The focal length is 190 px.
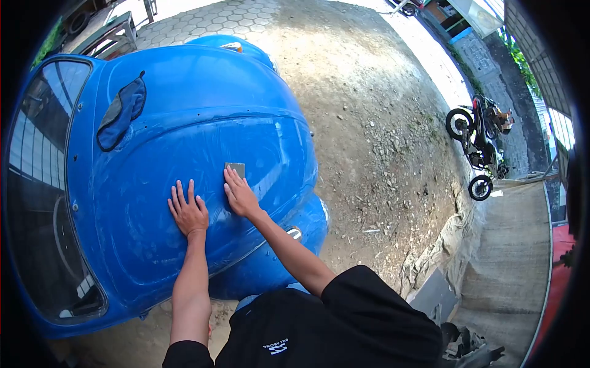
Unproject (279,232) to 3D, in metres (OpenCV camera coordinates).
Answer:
(-0.035, 0.101, 0.459)

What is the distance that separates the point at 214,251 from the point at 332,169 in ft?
4.395

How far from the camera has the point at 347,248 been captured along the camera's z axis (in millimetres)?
1616

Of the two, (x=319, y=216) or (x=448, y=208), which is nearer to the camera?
(x=319, y=216)

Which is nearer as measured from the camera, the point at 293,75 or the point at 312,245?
the point at 312,245

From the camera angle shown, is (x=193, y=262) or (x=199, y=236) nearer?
(x=193, y=262)

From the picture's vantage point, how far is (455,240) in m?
1.959

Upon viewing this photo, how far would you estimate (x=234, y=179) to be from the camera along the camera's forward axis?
1.792 feet

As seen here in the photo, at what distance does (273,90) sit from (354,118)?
120.7 cm

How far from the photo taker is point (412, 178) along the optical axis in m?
1.937

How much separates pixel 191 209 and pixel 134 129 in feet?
1.041

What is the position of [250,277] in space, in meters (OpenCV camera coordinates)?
(-0.170, 0.344, 0.682)

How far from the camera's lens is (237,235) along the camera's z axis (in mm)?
571

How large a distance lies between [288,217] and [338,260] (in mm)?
1065

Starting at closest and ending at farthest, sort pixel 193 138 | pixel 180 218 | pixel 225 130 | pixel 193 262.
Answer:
pixel 193 262
pixel 180 218
pixel 193 138
pixel 225 130

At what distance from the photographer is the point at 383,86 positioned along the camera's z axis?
1973 millimetres

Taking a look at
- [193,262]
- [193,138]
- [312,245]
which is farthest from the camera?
[312,245]

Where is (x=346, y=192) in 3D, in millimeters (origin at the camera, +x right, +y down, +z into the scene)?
(485, 11, 1683)

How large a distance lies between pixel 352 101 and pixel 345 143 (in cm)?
52.9

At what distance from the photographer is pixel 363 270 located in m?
0.318

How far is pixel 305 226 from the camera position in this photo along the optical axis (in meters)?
0.826

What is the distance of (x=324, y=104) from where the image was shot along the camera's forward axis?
169.6 cm

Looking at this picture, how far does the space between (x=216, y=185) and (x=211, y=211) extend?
0.079m
